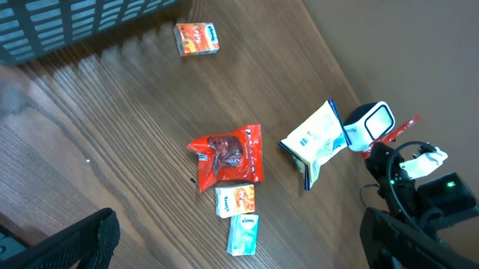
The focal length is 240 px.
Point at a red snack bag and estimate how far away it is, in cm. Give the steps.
Pixel: (230, 152)
Endpoints: (223, 134), (231, 179)
Size in pixels = √((231 - 223)² + (179 - 134)²) = 46 px
Real size ≈ 8.4 cm
Distance from the camera = focal length × real size / size in pixels = 240 × 8.4 / 46 = 43.8 cm
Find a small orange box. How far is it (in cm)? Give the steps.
Pixel: (195, 34)
Endpoints: (176, 40), (216, 36)
Size in pixels = √((216 - 176)² + (40 - 36)²) = 40 px
Real size ≈ 7.4 cm
Distance from the camera = focal length × real size / size in pixels = 240 × 7.4 / 40 = 44.4 cm
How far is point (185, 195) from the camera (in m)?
0.43
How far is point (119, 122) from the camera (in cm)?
38.3
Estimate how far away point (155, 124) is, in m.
0.41
